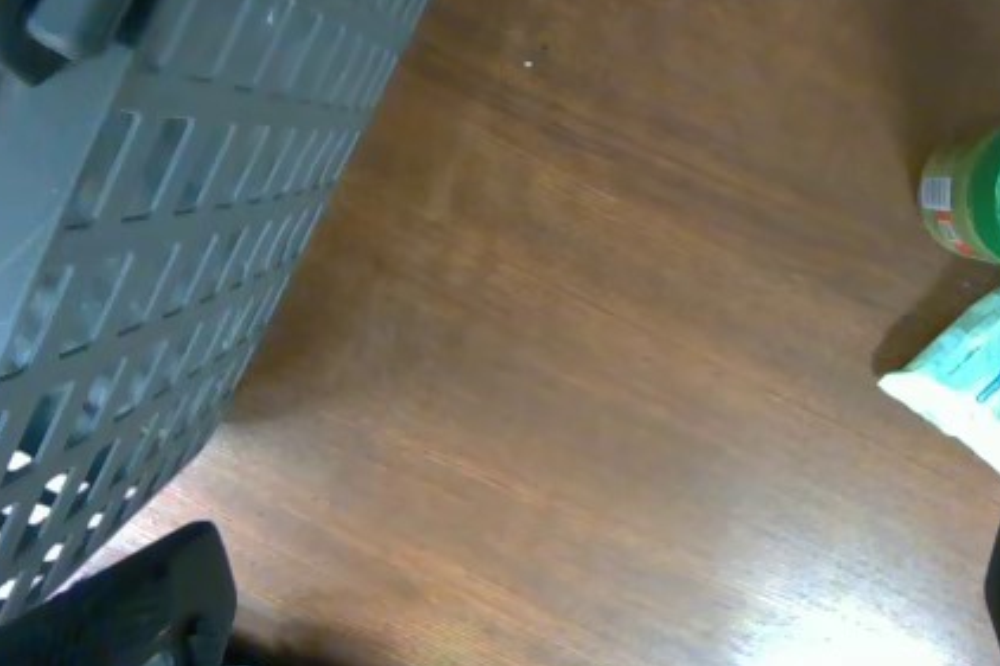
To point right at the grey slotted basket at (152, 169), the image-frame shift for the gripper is up.
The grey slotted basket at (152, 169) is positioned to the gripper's left.
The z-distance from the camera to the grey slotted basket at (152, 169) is 18.1 cm.
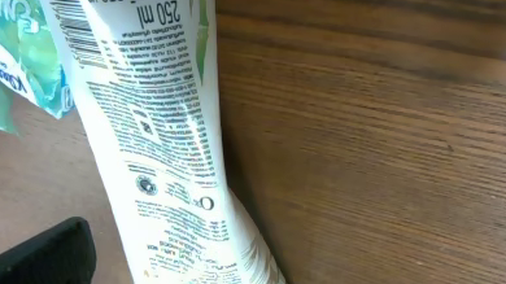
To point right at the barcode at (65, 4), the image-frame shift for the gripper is up.
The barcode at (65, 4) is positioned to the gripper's left.
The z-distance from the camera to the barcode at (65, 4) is 10.2 cm.
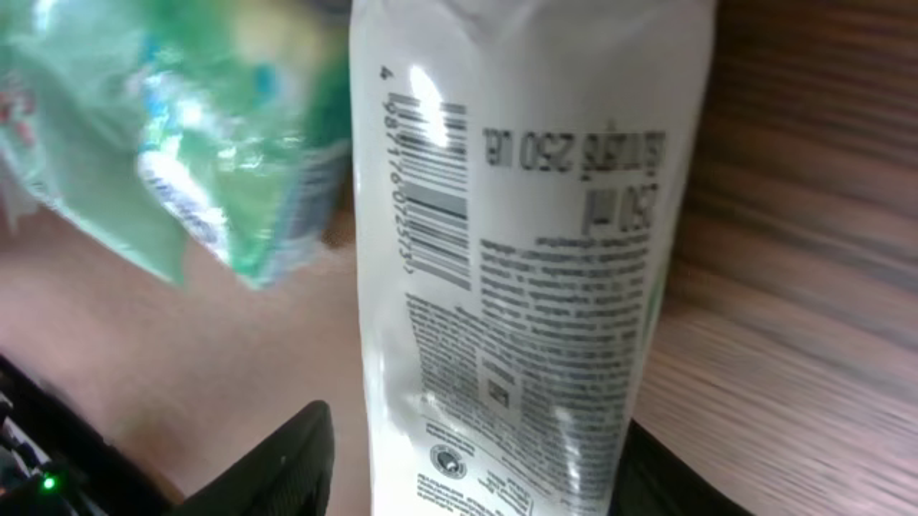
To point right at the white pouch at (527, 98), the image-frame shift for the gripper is up.
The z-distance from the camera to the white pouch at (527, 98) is 5.6 cm.
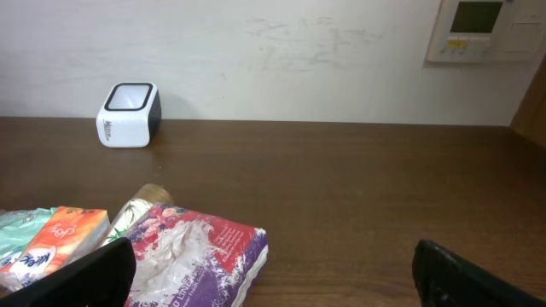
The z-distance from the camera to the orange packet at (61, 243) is 23.7 cm.
